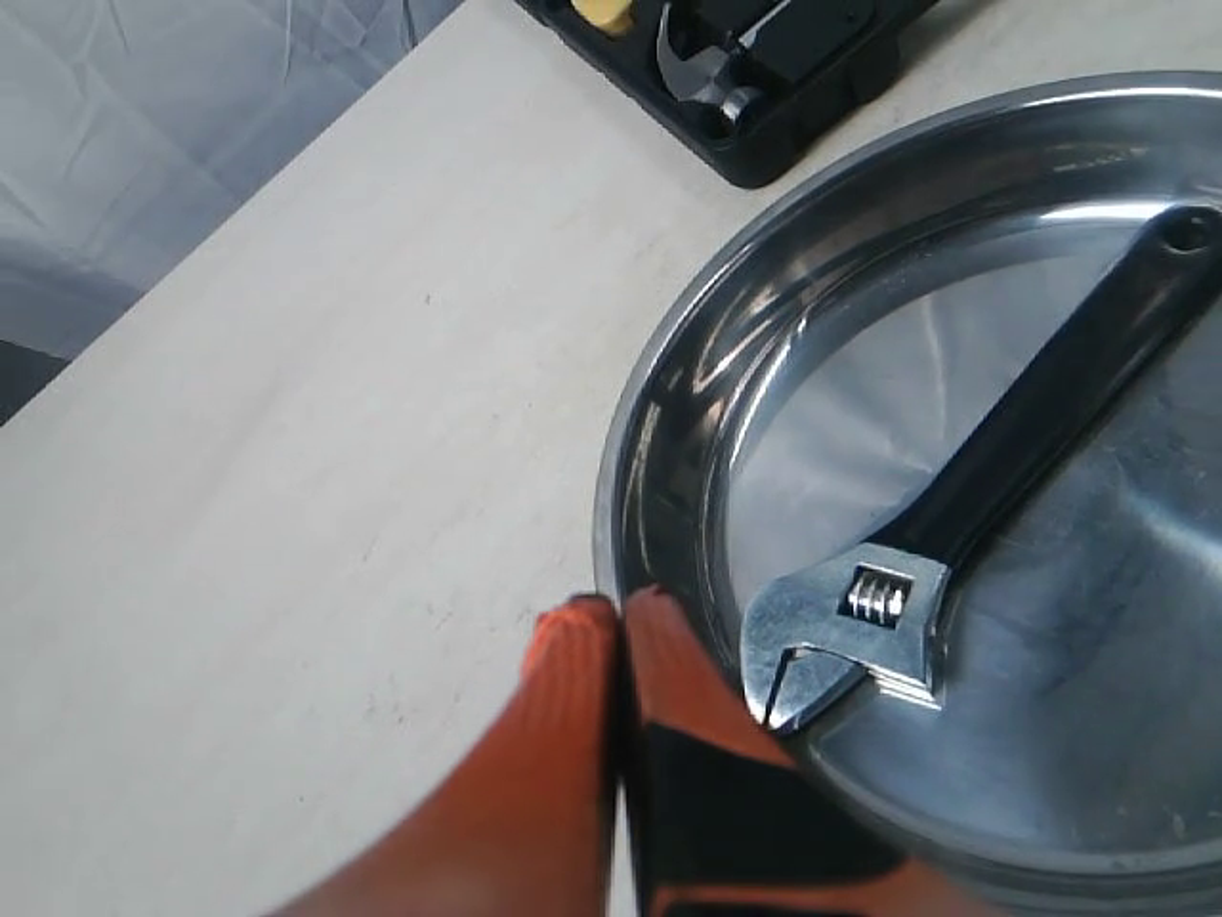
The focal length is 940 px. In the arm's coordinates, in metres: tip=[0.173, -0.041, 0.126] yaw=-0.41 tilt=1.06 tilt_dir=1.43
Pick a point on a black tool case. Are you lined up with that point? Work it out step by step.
Black tool case: at (833, 58)
Where the gripper would land if lowered straight down: (879, 880)
Offset right in the picture ≈ 0.036 m (measured parallel to the ground, though from here the point appears left of the landing spot)
Offset up in the picture ≈ 0.273 m
Picture right, in the arm's axes = (cos(yaw), sin(yaw)) = (cos(-0.41), sin(-0.41)) = (0.917, -0.399)
Picture up, in the arm's axes = (-sin(yaw), cos(yaw)) = (0.399, 0.917)
Move = offset right × picture right + offset up × picture up = 0.036 × (0.917, -0.399) + 0.273 × (0.399, 0.917) = (0.142, 0.236) m
New position = tip + move = (0.173, -0.041) + (0.142, 0.236) = (0.315, 0.195) m
Length of the move = √(0.142² + 0.236²) = 0.275 m
Lined up (within 0.02 m)? 0.275 ≥ 0.02, so no
